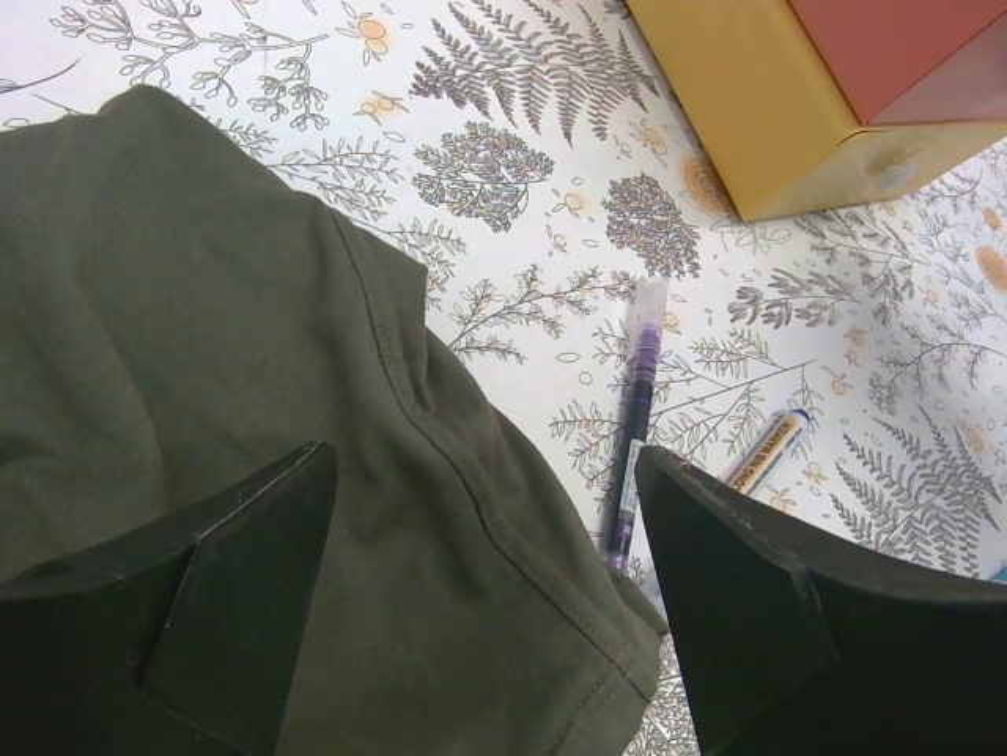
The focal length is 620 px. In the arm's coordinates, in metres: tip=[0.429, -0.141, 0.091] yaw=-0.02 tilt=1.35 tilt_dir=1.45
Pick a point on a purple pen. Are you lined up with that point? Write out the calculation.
Purple pen: at (652, 290)
Where the gripper would land if lowered straight down: (444, 489)
Error right in the picture ≈ 0.105 m
Error up in the picture ≈ 0.112 m
Picture right, in the arm's axes = (cos(yaw), sin(yaw)) = (cos(-0.02), sin(-0.02)) = (1.000, -0.020)
Picture up, in the arm's axes = (-sin(yaw), cos(yaw)) = (0.020, 1.000)
Move = error right × picture right + error up × picture up = 0.105 × (1.000, -0.020) + 0.112 × (0.020, 1.000) = (0.107, 0.110) m
Goal = tip + move = (0.429, -0.141) + (0.107, 0.110) = (0.536, -0.031) m
Distance to move = √(0.107² + 0.110²) = 0.153 m
Lined up (within 0.02 m)? 0.153 ≥ 0.02, so no
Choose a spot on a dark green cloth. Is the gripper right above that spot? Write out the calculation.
Dark green cloth: at (200, 323)
Where the gripper would land if lowered straight down: (444, 489)
Error right in the picture ≈ -0.072 m
Error up in the picture ≈ 0.042 m
Picture right, in the arm's axes = (cos(yaw), sin(yaw)) = (cos(-0.02), sin(-0.02)) = (1.000, -0.020)
Picture up, in the arm's axes = (-sin(yaw), cos(yaw)) = (0.020, 1.000)
Move = error right × picture right + error up × picture up = -0.072 × (1.000, -0.020) + 0.042 × (0.020, 1.000) = (-0.071, 0.043) m
Goal = tip + move = (0.429, -0.141) + (-0.071, 0.043) = (0.358, -0.098) m
Distance to move = √((-0.071)² + 0.043²) = 0.083 m
Lined up (within 0.02 m)? 0.083 ≥ 0.02, so no
